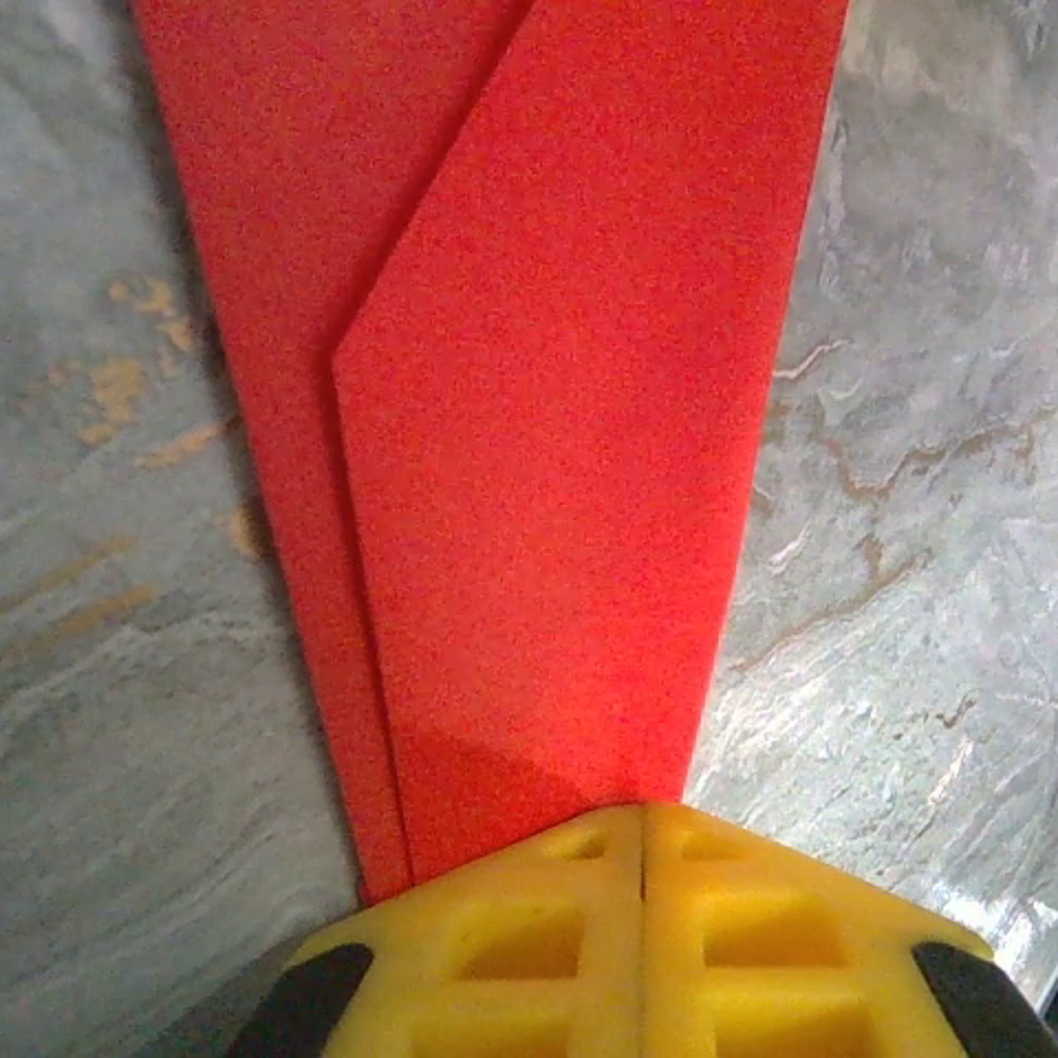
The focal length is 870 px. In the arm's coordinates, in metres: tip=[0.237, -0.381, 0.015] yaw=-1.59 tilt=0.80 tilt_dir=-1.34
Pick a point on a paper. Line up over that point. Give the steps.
Paper: at (547, 397)
Where the gripper would land: (619, 845)
Error right in the image: about -0.012 m
Error up in the image: about 0.051 m
Image right, in the arm's axes = (cos(yaw), sin(yaw)) = (cos(-1.59), sin(-1.59)) = (-0.019, -1.000)
Image up, in the arm's axes = (-sin(yaw), cos(yaw)) = (1.000, -0.019)
Move = error right * image right + error up * image up = -0.012 * (-0.019, -1.000) + 0.051 * (1.000, -0.019) = (0.051, 0.011) m
Goal = tip + move = (0.237, -0.381) + (0.051, 0.011) = (0.288, -0.370) m
Length of the move = sqrt(0.051^2 + 0.011^2) = 0.052 m
Already lined up (within 0.02 m)? 0.052 >= 0.02, so no
